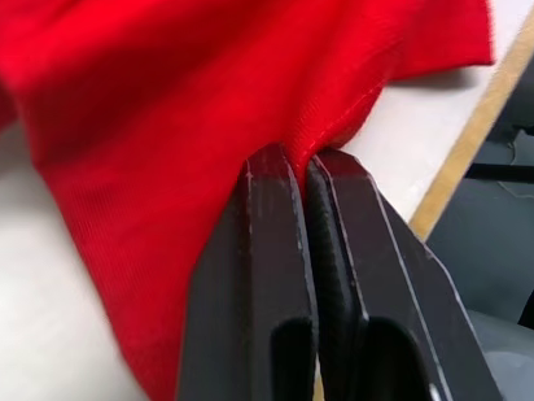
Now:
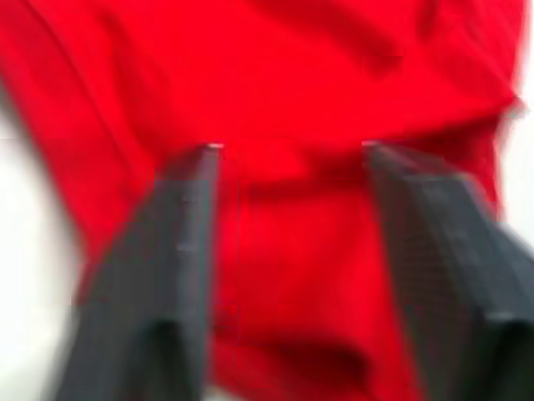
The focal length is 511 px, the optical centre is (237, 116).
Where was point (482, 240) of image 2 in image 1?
on the gripper
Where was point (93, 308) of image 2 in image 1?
on the gripper
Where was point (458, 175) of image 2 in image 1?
on the gripper
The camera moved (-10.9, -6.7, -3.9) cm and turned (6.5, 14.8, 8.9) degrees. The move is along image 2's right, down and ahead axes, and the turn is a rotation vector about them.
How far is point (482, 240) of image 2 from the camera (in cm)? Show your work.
Same point in image 1: it moves with the camera, so can't triangulate
Depth by eye ≈ 6.4 cm
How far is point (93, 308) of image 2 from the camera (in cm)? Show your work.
Same point in image 1: it moves with the camera, so can't triangulate
Depth by eye ≈ 6.0 cm
